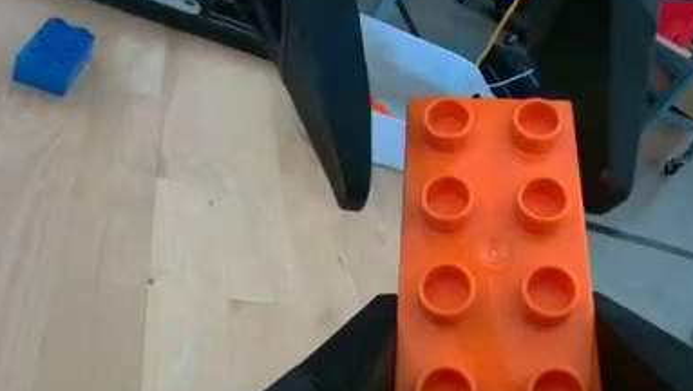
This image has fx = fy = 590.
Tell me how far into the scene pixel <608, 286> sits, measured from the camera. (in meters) Depth: 2.234m.
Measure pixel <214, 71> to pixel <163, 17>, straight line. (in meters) ~0.070m
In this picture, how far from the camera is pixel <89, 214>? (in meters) It's about 0.375m away.
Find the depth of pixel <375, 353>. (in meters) Depth: 0.078m.
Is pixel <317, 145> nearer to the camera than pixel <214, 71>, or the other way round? Looks like pixel <317, 145>.
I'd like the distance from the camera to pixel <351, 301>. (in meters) Looks like 0.417m.
